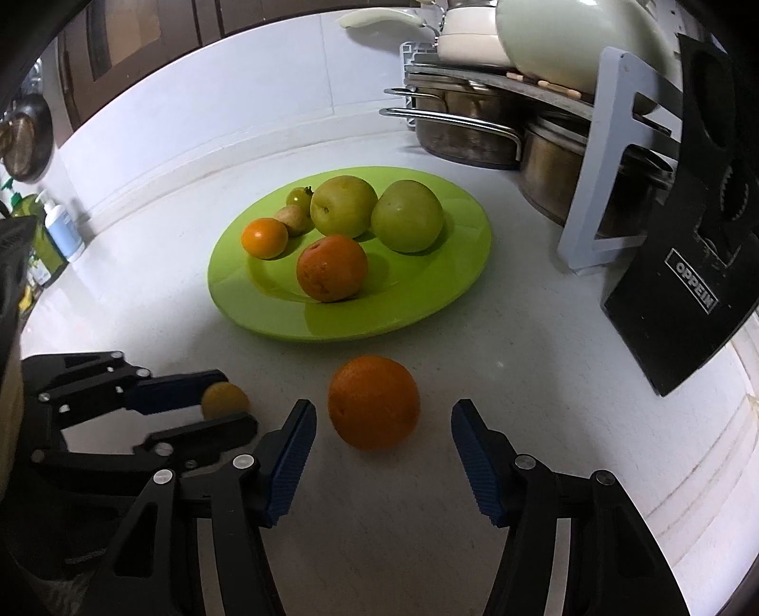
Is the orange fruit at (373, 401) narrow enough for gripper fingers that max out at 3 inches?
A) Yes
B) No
A
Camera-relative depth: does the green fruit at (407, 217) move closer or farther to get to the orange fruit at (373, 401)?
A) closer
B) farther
A
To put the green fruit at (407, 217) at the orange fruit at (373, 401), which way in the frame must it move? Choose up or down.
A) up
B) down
B
